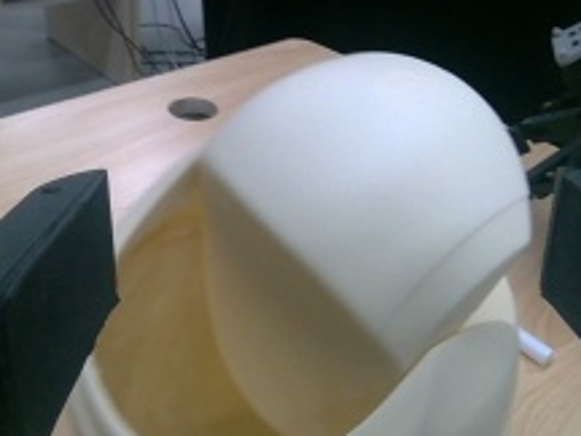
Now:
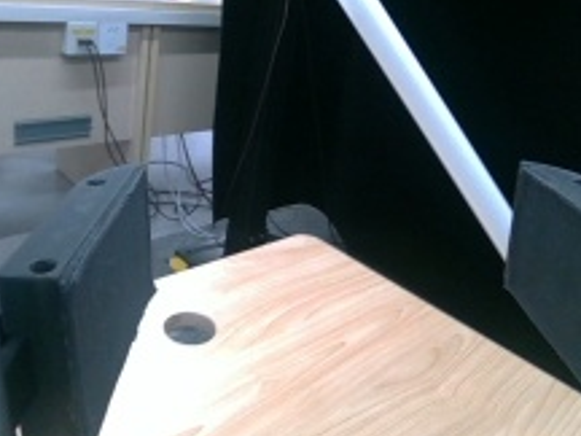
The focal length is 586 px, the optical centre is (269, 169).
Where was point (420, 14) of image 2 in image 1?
out of view
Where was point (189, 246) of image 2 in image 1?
hidden
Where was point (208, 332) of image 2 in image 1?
[211, 111]
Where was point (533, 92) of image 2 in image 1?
out of view
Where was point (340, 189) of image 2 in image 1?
[333, 30]
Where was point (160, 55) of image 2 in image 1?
out of view
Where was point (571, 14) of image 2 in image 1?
out of view
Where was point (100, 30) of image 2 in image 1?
out of view
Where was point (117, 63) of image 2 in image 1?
out of view
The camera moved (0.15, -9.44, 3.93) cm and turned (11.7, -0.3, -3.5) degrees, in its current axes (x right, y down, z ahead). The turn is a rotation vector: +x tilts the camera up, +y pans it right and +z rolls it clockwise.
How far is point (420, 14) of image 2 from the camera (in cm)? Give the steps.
Match in image 1: out of view, so can't triangulate
Estimated depth ≈ 135.3 cm
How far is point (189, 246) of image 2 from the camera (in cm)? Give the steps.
Match in image 1: hidden, so can't triangulate
Estimated depth ≈ 190.1 cm
